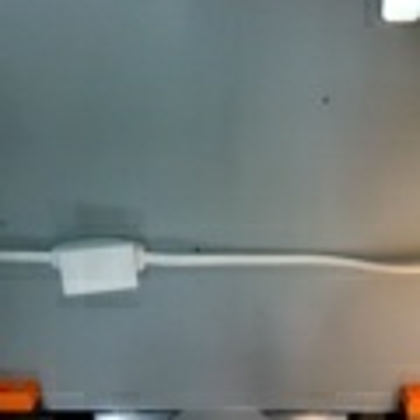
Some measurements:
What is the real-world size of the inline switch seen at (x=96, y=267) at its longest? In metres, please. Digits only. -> 0.050
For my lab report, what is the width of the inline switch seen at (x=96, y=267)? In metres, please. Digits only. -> 0.033
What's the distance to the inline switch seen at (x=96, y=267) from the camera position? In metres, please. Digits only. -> 0.323
